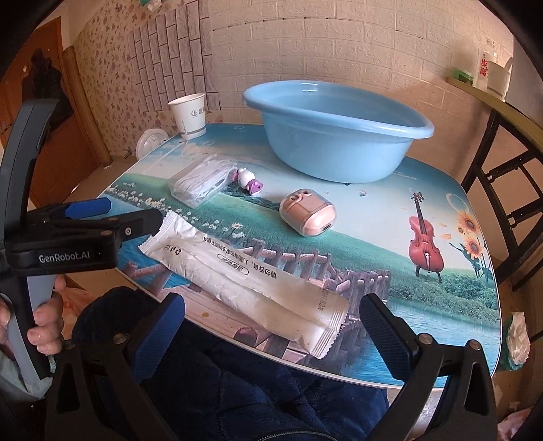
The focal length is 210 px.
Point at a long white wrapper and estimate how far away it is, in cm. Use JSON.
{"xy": [304, 313], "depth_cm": 12.7}
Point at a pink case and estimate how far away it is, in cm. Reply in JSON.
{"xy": [304, 209], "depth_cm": 17.5}
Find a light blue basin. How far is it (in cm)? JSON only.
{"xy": [332, 132], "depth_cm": 16.6}
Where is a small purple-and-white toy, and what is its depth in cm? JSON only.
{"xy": [244, 176], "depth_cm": 22.2}
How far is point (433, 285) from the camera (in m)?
0.146
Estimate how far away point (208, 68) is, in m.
0.670
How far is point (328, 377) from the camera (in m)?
0.113
